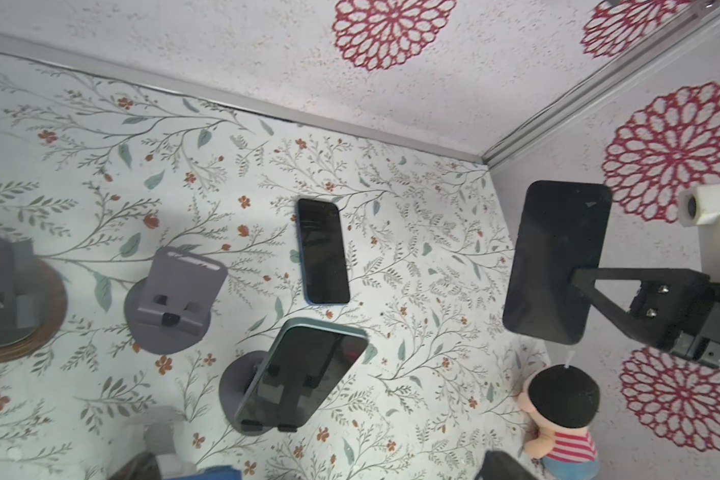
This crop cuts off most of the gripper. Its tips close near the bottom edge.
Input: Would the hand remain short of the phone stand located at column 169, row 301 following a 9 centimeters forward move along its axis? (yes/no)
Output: yes
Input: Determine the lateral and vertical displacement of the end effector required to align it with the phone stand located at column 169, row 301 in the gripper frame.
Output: 13.9 centimeters left / 7.1 centimeters down
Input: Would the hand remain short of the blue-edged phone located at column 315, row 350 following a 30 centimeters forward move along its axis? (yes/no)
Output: no
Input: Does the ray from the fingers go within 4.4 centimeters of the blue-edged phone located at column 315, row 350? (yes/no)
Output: no
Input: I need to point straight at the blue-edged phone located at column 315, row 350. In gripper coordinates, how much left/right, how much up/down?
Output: 0.6 centimeters left / 8.0 centimeters down
